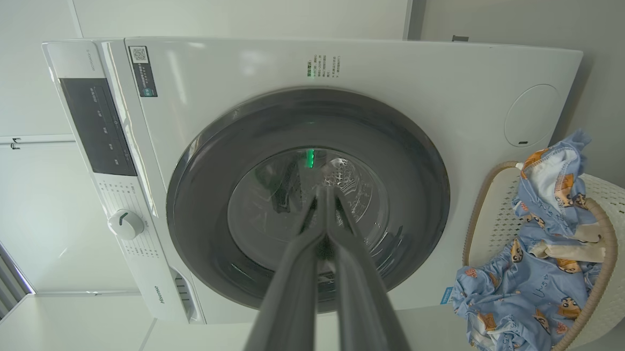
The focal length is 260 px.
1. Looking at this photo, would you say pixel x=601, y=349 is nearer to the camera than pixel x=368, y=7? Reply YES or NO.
YES
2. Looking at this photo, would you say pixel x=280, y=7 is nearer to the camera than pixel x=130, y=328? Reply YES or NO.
YES
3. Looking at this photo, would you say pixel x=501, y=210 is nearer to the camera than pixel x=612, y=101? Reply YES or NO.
NO
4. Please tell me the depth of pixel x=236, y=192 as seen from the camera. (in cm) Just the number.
44.7
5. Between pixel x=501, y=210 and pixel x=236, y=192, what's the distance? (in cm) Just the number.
49.4
